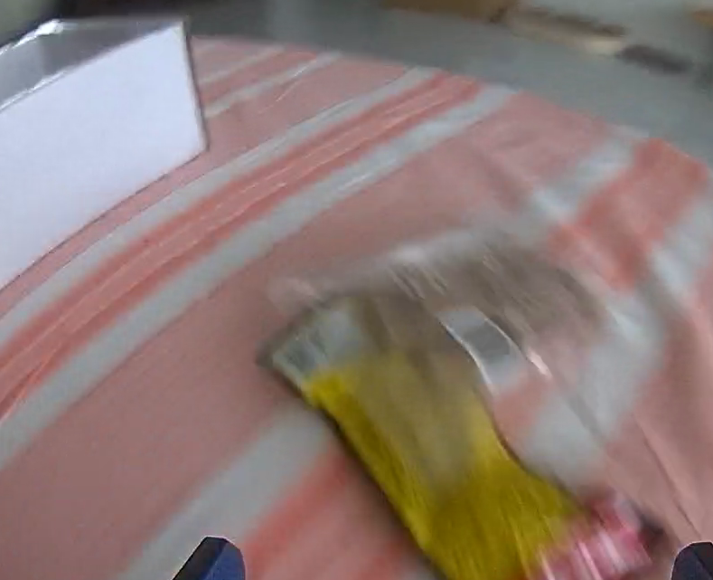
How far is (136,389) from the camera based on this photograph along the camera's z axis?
0.743ft

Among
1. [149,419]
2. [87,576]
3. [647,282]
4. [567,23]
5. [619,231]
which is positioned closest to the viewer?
[87,576]

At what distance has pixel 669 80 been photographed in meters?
1.923

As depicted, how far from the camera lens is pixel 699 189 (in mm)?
307

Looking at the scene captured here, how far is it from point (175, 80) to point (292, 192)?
0.121 metres

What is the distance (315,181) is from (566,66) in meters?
2.043

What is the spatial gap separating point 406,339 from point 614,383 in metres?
0.086

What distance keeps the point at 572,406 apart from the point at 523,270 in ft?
0.195

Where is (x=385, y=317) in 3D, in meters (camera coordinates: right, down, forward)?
(0.011, 0.010, 0.206)

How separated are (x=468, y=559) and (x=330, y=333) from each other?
97 mm

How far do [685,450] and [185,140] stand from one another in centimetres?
35.5

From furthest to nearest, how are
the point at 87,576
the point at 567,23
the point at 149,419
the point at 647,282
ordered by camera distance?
the point at 567,23, the point at 647,282, the point at 149,419, the point at 87,576

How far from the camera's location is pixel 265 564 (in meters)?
0.163

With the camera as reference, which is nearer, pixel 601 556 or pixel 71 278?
pixel 601 556

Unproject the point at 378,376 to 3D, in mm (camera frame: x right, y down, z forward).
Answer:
(7, 30, 192)

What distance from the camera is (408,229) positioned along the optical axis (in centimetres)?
29.0

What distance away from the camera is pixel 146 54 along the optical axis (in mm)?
320

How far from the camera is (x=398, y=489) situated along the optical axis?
0.544ft

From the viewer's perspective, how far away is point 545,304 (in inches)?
8.22

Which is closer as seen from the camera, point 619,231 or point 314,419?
point 314,419

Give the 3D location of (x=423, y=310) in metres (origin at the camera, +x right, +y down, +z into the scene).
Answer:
(0.024, 0.008, 0.202)

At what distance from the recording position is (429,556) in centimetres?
15.2

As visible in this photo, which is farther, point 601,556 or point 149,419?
point 149,419
